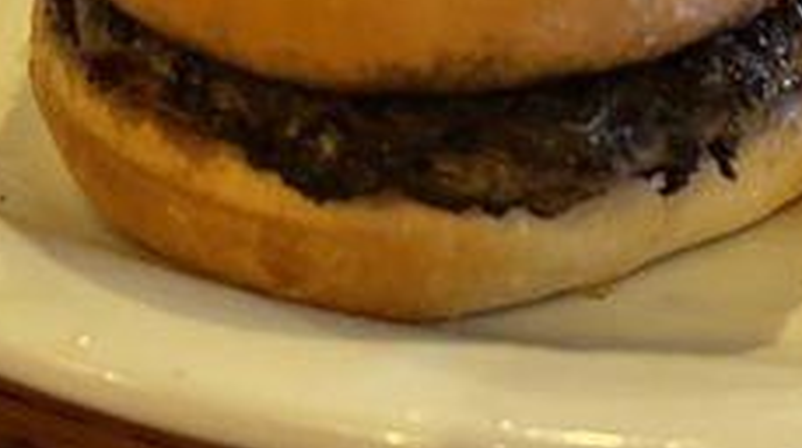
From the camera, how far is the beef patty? The camera sees the beef patty at a depth of 35.2 centimeters.
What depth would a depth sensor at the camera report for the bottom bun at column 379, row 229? The bottom bun at column 379, row 229 sits 35.0 centimeters from the camera.
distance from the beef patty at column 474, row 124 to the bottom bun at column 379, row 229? The estimated distance from the bottom bun at column 379, row 229 to the beef patty at column 474, row 124 is 1.9 centimeters.
